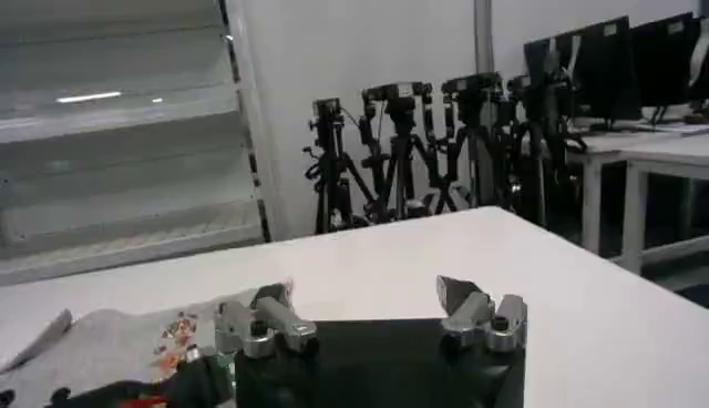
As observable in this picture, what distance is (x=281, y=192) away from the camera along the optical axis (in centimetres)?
163.2

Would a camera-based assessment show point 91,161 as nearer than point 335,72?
Yes

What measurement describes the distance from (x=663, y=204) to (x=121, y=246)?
2.59 metres

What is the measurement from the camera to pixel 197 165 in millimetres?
1366

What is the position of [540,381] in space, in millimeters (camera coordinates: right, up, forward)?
(145, -136, 290)

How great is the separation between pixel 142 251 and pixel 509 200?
115.0cm

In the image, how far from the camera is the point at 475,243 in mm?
577

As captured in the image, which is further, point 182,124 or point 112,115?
point 182,124

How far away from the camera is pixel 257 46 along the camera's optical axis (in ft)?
4.99

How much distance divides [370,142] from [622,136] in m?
0.96

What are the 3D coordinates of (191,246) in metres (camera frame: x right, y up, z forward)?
(-0.481, -0.102, 1.046)

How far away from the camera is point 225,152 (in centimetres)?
137.6

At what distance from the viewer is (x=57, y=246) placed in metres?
1.14

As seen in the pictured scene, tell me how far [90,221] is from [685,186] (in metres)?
2.83

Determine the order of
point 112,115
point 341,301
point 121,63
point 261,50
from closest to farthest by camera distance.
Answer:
1. point 341,301
2. point 112,115
3. point 121,63
4. point 261,50

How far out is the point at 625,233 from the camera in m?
1.14

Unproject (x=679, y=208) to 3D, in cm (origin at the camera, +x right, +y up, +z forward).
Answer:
(177.2, 1.2, 200.5)

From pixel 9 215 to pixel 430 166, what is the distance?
4.949ft

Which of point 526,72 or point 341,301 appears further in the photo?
point 526,72

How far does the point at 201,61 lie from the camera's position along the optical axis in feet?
4.35

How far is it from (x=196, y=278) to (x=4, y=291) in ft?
1.25

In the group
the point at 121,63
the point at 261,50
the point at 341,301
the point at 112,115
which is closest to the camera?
the point at 341,301

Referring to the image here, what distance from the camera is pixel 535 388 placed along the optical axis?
11.20 inches
